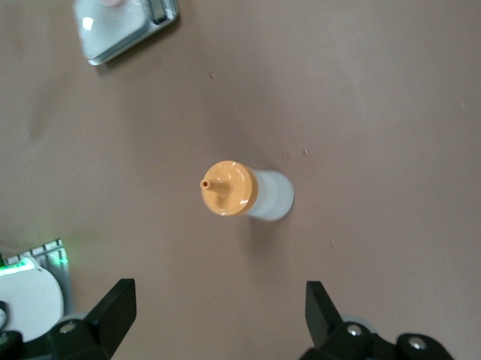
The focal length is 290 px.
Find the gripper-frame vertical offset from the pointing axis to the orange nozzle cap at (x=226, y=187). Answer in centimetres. Go 4.0 cm up.
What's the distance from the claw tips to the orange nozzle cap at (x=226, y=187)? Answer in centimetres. Close to 12.5 cm.
